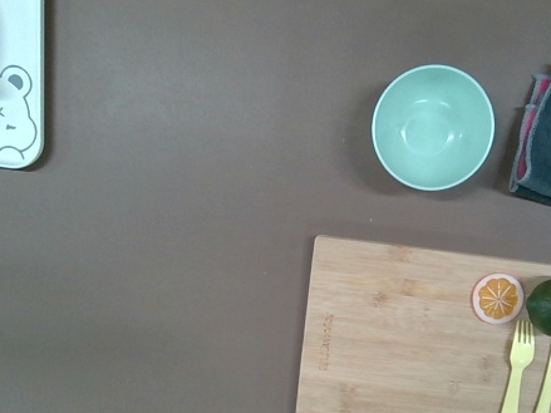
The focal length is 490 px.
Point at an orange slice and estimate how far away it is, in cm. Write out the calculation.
Position in the image: (496, 298)
Edges: (471, 298), (524, 298)
Size in pixels = 524 - 471 = 53 px
Physical size ≈ 5.8 cm
Distance from the camera = focal length * physical size / size in pixels = 490 * 5.8 / 53 = 53.6 cm
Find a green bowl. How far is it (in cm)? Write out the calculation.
Position in the image: (432, 118)
Edges: (388, 171), (477, 82)
Size in pixels = sqrt((477 - 388)^2 + (171 - 82)^2) = 126 px
Physical size ≈ 12.0 cm
Distance from the camera = focal length * physical size / size in pixels = 490 * 12.0 / 126 = 46.7 cm
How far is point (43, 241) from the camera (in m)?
0.567
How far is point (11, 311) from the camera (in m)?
0.583
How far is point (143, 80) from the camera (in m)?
0.532
